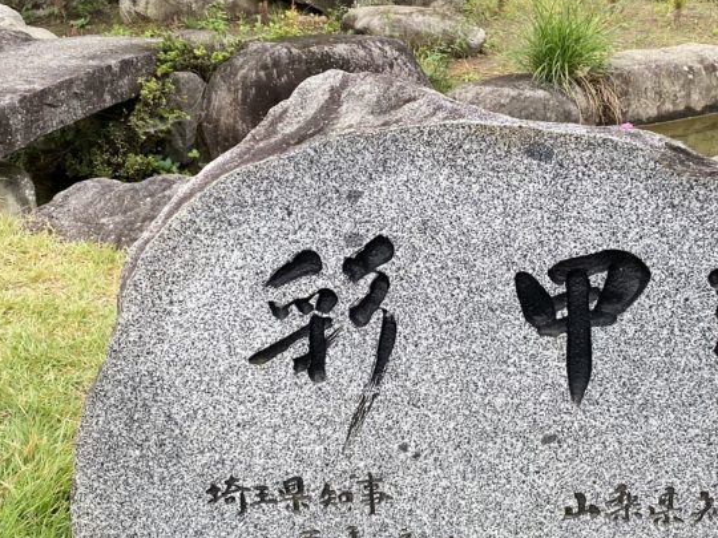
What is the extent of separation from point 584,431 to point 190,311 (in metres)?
0.74

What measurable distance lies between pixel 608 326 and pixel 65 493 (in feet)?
4.71

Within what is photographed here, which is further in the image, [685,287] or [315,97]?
[315,97]

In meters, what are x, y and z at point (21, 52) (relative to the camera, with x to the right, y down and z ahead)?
(-1.94, -1.25, 6.26)

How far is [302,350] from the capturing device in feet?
6.22

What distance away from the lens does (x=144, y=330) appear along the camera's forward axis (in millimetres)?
1926

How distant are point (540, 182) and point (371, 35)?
4.89 metres

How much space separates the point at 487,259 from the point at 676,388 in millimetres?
412

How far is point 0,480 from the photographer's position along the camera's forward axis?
106 inches

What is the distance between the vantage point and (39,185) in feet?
20.0

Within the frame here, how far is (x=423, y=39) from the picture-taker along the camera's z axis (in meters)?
7.28

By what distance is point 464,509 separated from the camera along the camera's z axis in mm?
1972

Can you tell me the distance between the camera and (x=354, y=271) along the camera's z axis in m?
1.84

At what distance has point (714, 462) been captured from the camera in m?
1.86

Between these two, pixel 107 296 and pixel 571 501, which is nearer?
pixel 571 501

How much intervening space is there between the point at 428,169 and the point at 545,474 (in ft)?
2.03

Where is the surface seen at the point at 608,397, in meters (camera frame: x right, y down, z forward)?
(0.45, 0.23, 1.84)

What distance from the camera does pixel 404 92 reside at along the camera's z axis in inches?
112

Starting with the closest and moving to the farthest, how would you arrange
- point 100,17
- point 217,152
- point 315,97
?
point 315,97 < point 217,152 < point 100,17

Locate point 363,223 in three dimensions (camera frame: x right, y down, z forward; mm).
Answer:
(10, -78, 1804)

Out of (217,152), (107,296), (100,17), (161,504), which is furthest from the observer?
(100,17)

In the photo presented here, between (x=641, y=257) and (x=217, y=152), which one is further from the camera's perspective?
(x=217, y=152)

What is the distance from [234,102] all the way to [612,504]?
434 cm
